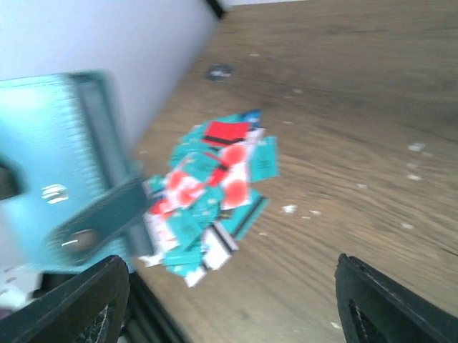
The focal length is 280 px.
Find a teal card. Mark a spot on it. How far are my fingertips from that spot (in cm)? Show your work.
Where the fingertips would meet: pixel (232, 272), depth ≈ 9.5 cm
Teal card: pixel (262, 163), depth ≈ 50.3 cm
Ahead = object depth − fingertip depth = 50.3 − 9.5 = 40.8 cm
Right of the fingertips ≈ 6.2 cm
Down from the fingertips ≈ -4.8 cm
Distance = √(ahead² + right² + down²) = √(40.8² + 6.2² + (-4.8)²) = 41.5 cm
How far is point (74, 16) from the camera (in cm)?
63.0
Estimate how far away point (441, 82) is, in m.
0.394
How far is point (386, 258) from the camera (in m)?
0.340
